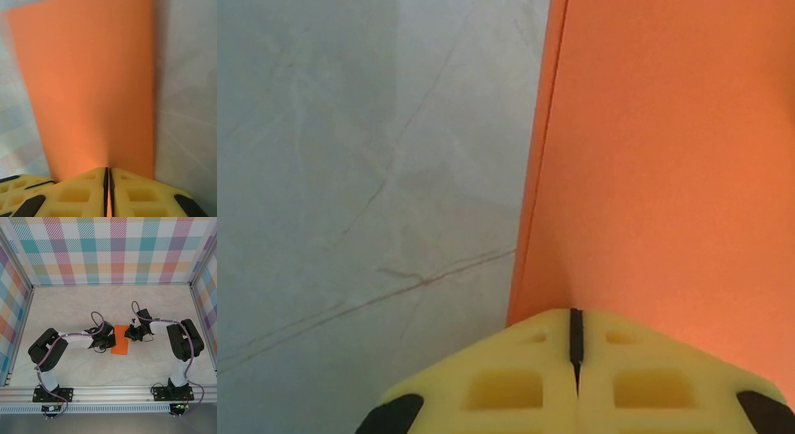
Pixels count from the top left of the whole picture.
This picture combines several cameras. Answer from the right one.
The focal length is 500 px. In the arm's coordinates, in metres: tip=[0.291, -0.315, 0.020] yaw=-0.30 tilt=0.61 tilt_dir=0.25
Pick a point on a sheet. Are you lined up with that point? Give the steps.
Sheet: pixel (721, 72)
Where the gripper would land if it went straight down: (568, 330)
Offset right in the image ~ 0.035 m
Offset up in the image ~ 0.049 m
Image right, in the arm's axes = (cos(yaw), sin(yaw)) = (cos(-0.30), sin(-0.30)) = (0.955, -0.296)
Image up, in the arm's axes = (-sin(yaw), cos(yaw)) = (0.296, 0.955)
Move = offset right * image right + offset up * image up = 0.035 * (0.955, -0.296) + 0.049 * (0.296, 0.955) = (0.048, 0.036) m
New position = tip + move = (0.291, -0.315) + (0.048, 0.036) = (0.339, -0.279) m
Distance to move = sqrt(0.048**2 + 0.036**2) = 0.060 m
Lined up (within 0.02 m)? 0.060 >= 0.02, so no
